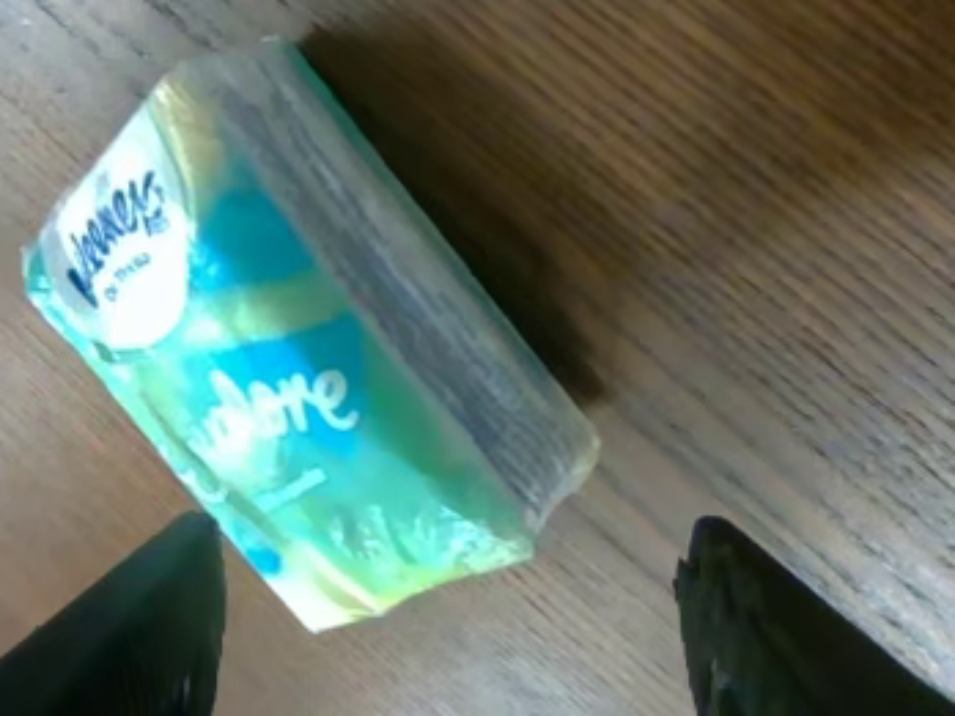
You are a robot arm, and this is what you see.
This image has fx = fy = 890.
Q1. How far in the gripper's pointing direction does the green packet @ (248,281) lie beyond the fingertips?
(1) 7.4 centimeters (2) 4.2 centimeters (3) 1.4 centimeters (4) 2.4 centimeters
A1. 4

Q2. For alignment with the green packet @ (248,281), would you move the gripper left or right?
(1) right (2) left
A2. 2

